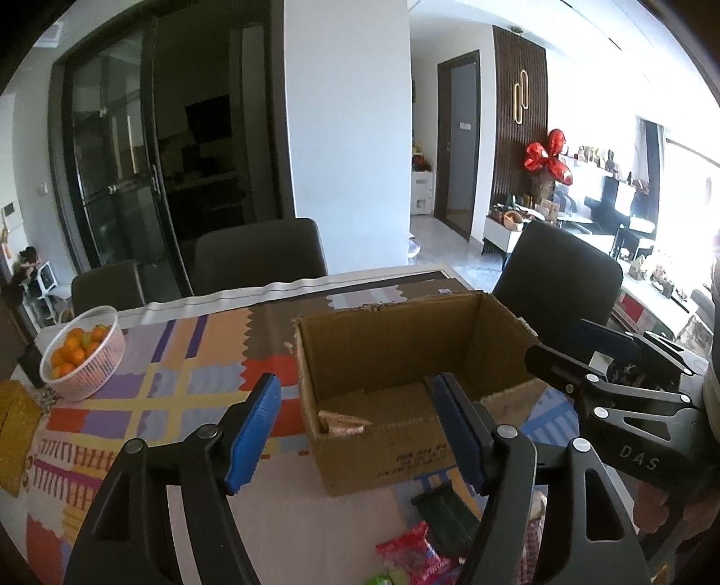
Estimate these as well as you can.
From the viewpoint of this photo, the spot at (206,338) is 484 millimeters away.
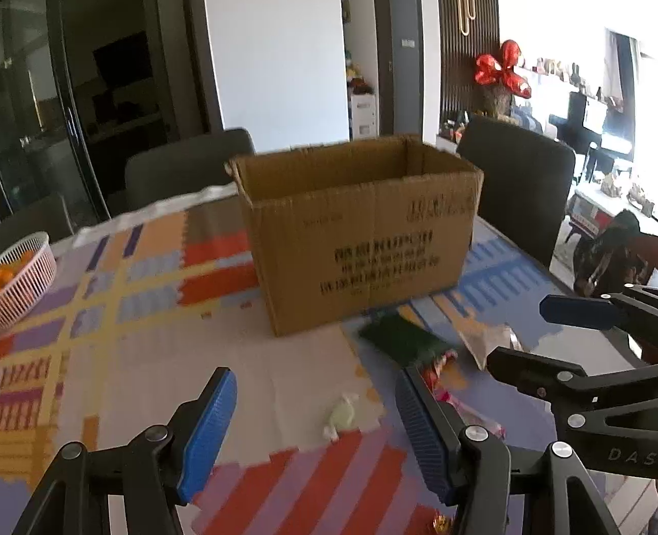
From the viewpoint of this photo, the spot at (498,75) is 1985 millimeters away.
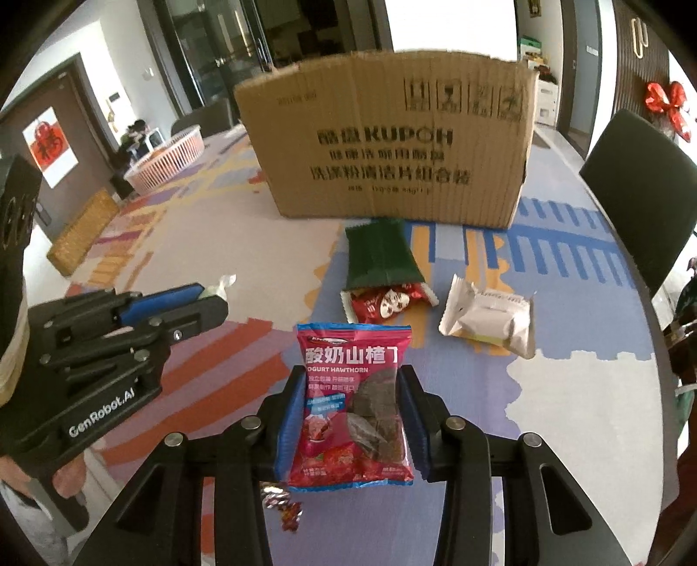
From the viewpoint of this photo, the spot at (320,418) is 104 millimeters away.
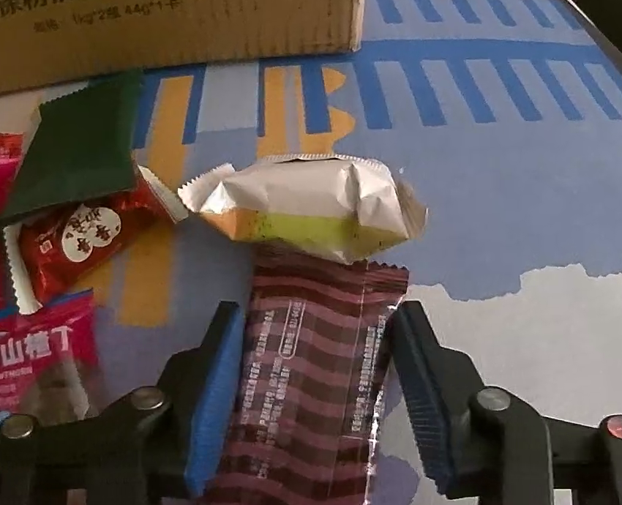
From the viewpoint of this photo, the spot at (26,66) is 177 millimeters away.
